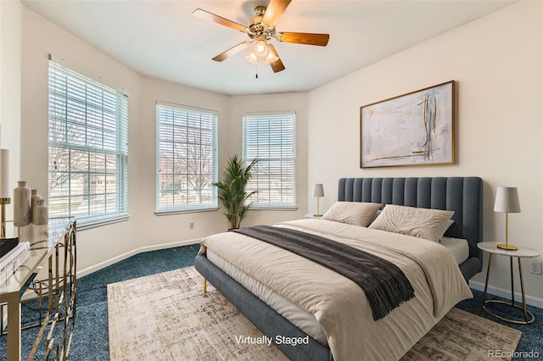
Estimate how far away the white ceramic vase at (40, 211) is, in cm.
169.5
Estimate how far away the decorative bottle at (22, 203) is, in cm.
163.5
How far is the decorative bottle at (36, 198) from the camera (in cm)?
172.8
